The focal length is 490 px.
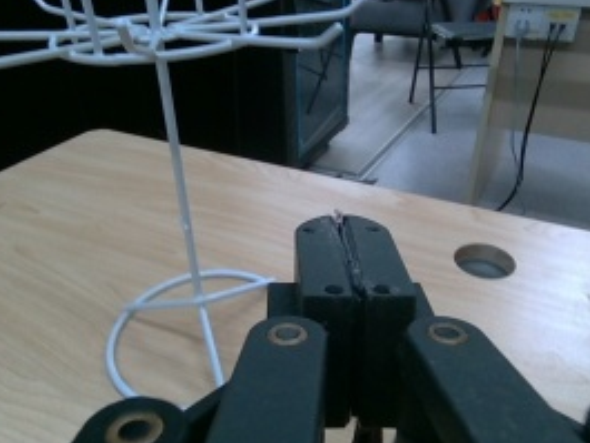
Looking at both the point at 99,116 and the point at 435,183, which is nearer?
the point at 99,116

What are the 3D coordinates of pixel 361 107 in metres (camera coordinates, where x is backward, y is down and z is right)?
(-2.566, -0.598, 0.353)

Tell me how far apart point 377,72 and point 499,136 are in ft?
5.16

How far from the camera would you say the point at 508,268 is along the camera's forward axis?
395mm

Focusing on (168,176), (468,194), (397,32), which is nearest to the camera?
(168,176)

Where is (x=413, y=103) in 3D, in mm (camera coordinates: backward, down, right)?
(-2587, -628, 629)

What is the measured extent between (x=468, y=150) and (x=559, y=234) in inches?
70.03

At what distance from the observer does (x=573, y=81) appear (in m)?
1.30

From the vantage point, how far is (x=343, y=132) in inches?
91.12

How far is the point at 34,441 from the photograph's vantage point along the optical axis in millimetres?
278

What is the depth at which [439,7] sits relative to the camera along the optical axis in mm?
2722

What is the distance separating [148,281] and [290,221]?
143mm

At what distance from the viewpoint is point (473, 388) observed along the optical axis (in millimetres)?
59

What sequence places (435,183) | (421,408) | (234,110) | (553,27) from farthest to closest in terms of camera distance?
(435,183) → (234,110) → (553,27) → (421,408)

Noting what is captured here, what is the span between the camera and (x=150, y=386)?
0.31m

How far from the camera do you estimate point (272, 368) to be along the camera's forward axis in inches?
2.53

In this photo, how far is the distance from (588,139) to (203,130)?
111.6cm

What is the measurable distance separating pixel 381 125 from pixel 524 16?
1.11m

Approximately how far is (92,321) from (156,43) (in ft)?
0.73

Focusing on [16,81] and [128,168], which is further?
[16,81]

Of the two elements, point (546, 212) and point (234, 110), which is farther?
point (546, 212)

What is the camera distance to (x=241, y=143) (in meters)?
1.59

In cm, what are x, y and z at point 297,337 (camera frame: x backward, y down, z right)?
(-7.3, 1.8, 0.0)
